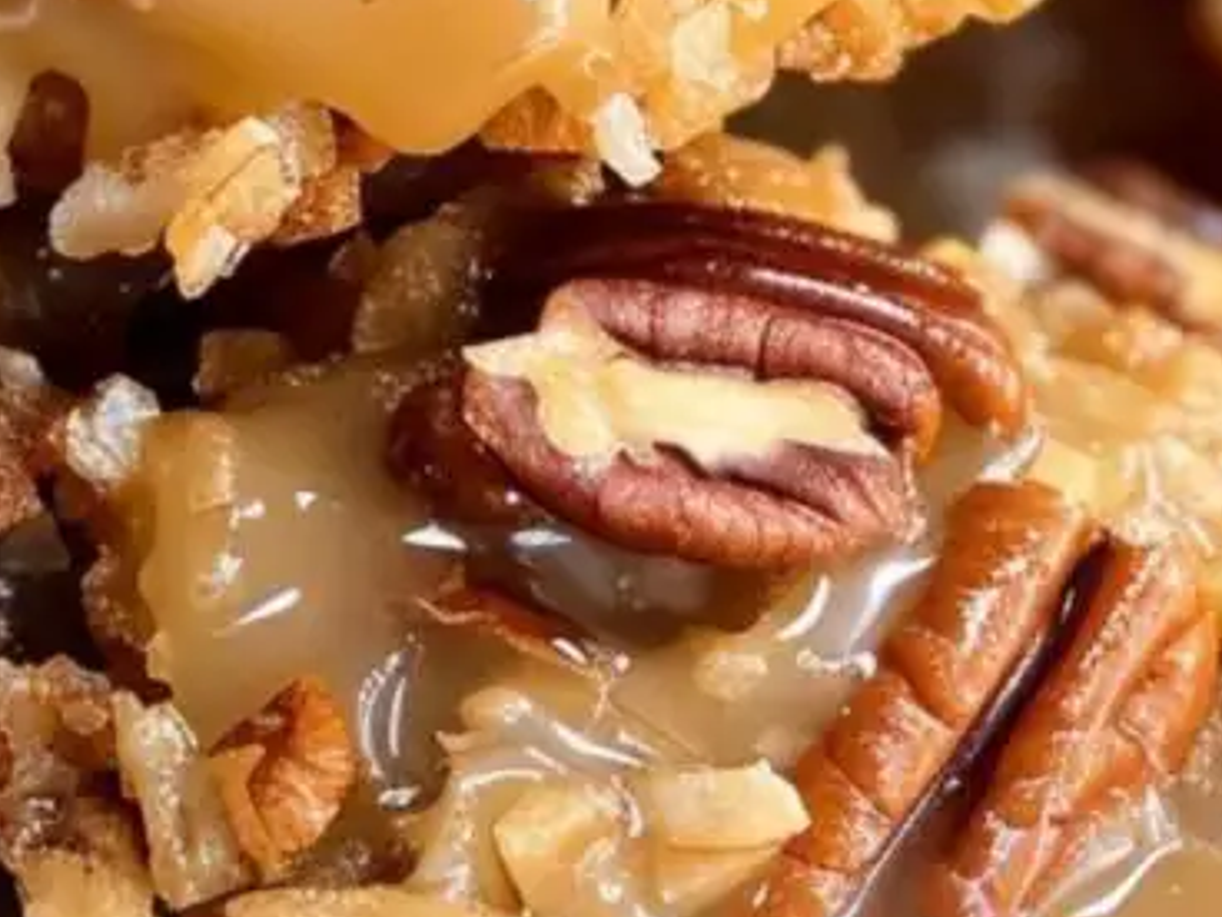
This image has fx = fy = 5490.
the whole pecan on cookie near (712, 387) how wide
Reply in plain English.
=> Around 1.4cm across.
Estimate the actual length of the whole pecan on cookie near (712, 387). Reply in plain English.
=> 2.4cm or so.
